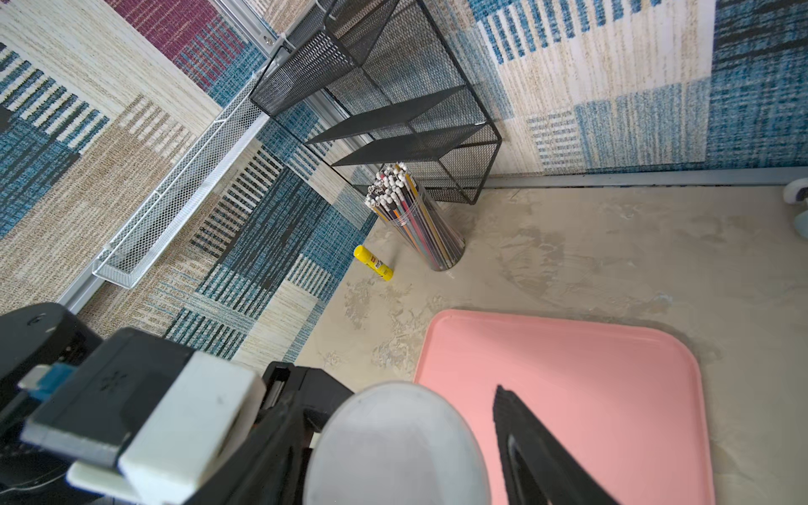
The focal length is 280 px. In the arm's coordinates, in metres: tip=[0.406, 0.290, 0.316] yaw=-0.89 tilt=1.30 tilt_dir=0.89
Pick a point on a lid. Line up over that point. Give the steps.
Lid: at (393, 445)
Going straight down, the gripper lands at: (401, 411)
Gap right in the image ~ 0.001 m
Gap up in the image ~ -0.010 m
Image right, in the arm's axes = (cos(yaw), sin(yaw)) = (cos(-0.89), sin(-0.89)) = (0.629, -0.777)
Image up, in the arm's axes = (-sin(yaw), cos(yaw)) = (0.777, 0.629)
Move = gap right * image right + gap up * image up = 0.001 * (0.629, -0.777) + (-0.010) * (0.777, 0.629) = (-0.007, -0.007) m
Target = tip + move = (0.406, 0.290) + (-0.007, -0.007) = (0.399, 0.283) m
Length of the move = sqrt((-0.007)**2 + (-0.007)**2) = 0.010 m
Lined up before the move (within 0.02 m)? 0.010 < 0.02, so yes
